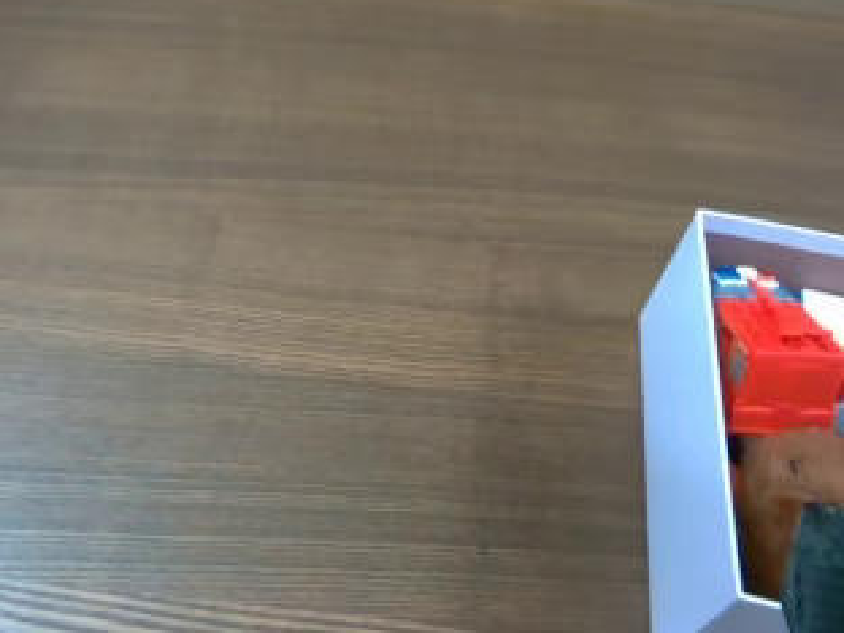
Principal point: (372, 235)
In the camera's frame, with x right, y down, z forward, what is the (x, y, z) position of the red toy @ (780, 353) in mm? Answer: (177, 51, 376)
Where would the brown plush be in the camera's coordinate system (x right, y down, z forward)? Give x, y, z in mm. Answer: (182, 96, 364)
